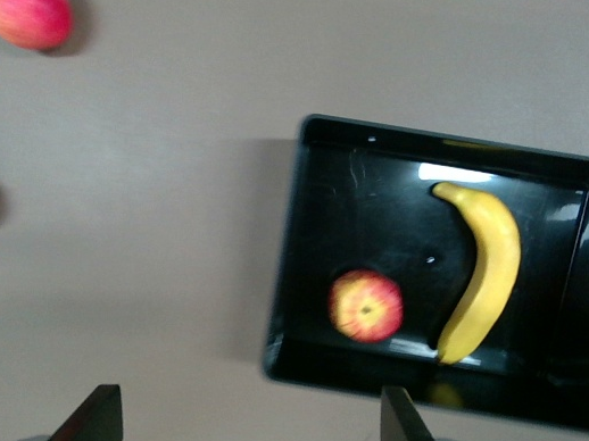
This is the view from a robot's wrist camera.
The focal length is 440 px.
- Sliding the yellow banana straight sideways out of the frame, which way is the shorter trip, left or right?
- right
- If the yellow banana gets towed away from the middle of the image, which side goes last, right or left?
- left
